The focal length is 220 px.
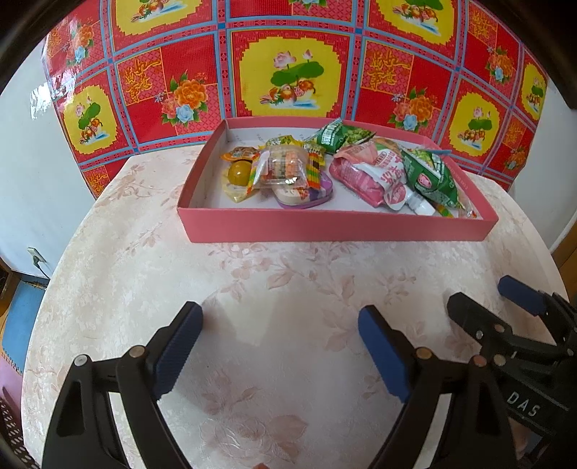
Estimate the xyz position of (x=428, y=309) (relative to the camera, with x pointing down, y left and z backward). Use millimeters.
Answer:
(42, -99, -118)

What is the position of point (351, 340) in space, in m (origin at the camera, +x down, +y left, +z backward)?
(0.052, -0.039, -0.109)

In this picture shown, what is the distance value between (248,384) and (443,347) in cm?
11.9

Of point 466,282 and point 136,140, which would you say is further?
point 136,140

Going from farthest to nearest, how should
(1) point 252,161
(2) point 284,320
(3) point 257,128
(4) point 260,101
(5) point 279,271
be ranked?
(3) point 257,128 → (4) point 260,101 → (1) point 252,161 → (5) point 279,271 → (2) point 284,320

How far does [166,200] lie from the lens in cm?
18.1

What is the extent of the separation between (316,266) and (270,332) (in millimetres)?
51

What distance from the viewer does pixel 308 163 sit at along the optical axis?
0.530ft

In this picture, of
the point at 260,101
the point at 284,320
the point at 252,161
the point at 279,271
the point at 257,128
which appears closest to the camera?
the point at 284,320

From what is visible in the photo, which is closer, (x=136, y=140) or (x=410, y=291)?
(x=410, y=291)

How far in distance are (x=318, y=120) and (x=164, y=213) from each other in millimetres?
204

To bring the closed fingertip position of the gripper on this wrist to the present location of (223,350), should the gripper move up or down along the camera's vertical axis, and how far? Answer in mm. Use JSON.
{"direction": "down", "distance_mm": 21}

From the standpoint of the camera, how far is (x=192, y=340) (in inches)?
3.72

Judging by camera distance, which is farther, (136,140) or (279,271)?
(136,140)

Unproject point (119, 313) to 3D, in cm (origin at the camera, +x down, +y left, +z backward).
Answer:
(4.4, 10.5, -11.2)

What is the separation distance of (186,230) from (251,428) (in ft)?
0.410

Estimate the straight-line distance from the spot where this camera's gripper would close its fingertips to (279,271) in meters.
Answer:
0.020

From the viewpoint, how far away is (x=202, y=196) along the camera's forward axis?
6.79 inches

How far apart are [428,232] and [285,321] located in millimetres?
127

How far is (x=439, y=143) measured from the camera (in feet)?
0.791

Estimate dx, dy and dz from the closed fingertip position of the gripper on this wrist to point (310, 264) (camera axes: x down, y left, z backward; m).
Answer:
(-0.023, -0.020, -0.010)

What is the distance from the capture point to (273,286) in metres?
0.130

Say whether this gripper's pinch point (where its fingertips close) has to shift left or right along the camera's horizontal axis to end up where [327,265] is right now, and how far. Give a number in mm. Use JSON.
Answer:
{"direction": "right", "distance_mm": 31}

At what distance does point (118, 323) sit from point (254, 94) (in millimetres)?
259

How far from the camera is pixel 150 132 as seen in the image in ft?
0.764

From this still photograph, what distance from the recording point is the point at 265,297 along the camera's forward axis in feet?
0.412

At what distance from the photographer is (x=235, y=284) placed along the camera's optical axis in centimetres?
13.1
